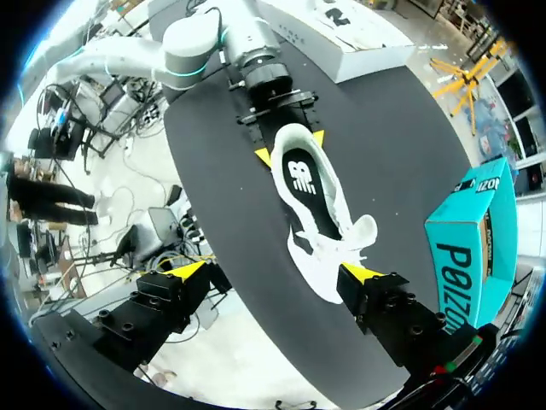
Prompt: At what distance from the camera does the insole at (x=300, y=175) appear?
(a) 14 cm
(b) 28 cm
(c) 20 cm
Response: (b)

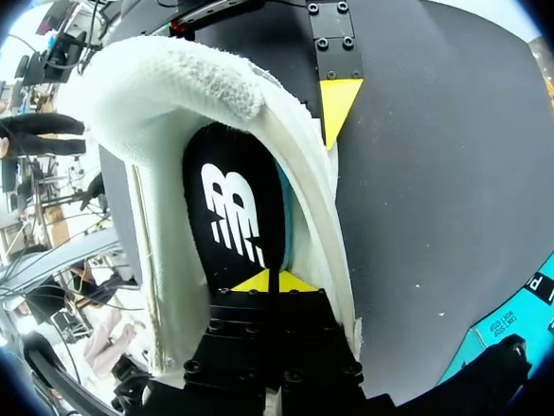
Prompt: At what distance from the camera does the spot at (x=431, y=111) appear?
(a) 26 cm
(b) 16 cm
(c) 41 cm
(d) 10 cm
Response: (d)

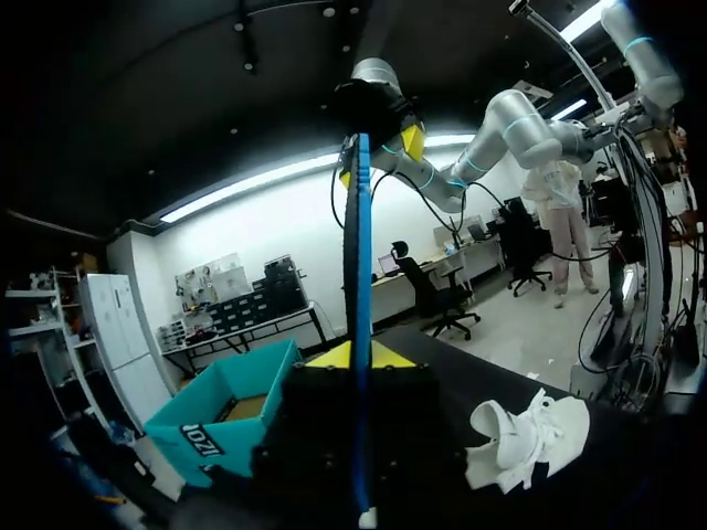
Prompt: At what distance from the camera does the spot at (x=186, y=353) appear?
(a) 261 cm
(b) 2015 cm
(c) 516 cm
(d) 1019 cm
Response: (a)

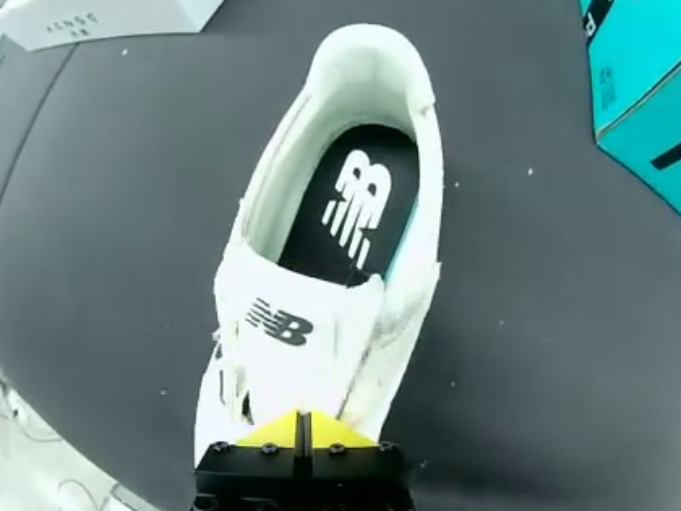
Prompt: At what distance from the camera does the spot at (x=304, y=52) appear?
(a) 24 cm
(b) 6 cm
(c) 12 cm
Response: (a)

